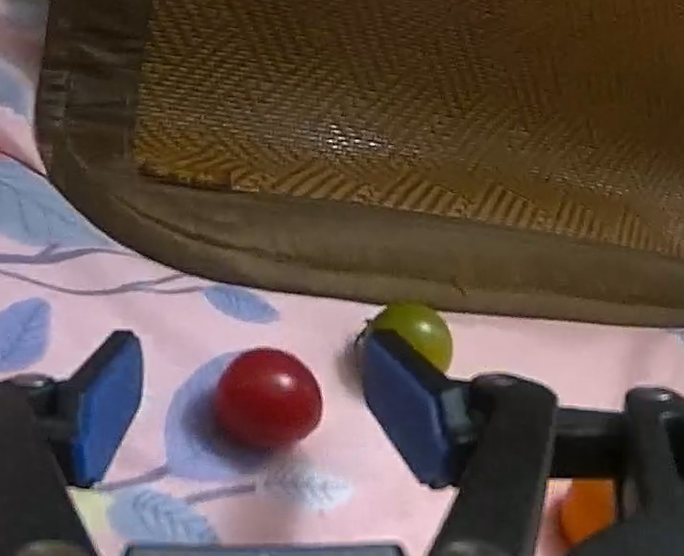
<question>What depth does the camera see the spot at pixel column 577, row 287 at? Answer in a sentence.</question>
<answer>The estimated depth of the spot at pixel column 577, row 287 from the camera is 287 millimeters.</answer>
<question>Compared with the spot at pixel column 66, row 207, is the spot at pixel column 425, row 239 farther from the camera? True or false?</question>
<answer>true</answer>
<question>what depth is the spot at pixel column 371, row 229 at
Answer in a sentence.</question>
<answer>The spot at pixel column 371, row 229 lies at roughly 252 millimeters from the camera.</answer>
